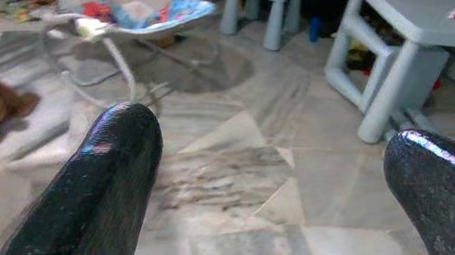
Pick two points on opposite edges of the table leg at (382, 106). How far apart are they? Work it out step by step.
Real size ≈ 38.6 cm
Opposite edges: (365, 141), (414, 43)
Size in the image = √((414 − 365)² + (141 − 43)²) = 110 px
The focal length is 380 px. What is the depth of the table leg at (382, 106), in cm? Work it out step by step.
Depth = focal length × real size / size in the image = 380 × 38.6 / 110 = 133.3 cm
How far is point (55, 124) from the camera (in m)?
1.225
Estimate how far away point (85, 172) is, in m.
0.067
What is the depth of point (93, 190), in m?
0.064
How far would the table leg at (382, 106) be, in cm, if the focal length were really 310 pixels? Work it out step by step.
Depth = focal length × real size / size in the image = 310 × 38.6 / 110 = 108.8 cm
